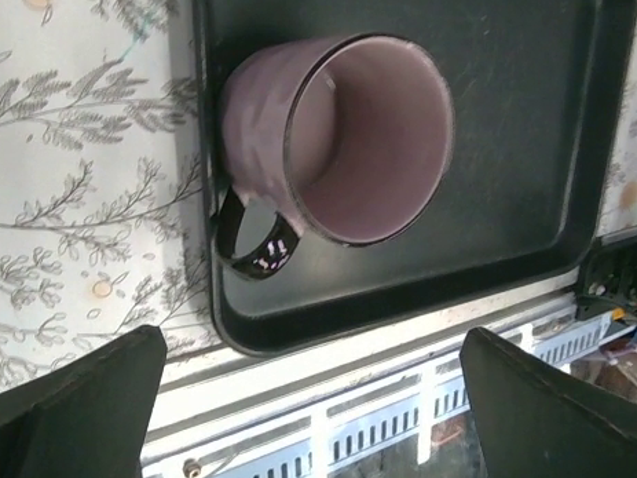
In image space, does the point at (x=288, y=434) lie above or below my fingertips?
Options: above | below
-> below
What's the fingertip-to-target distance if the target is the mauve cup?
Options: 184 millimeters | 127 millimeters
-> 184 millimeters
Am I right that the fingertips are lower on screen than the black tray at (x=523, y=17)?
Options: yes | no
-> yes
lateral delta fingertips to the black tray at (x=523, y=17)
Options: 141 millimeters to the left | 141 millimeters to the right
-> 141 millimeters to the right
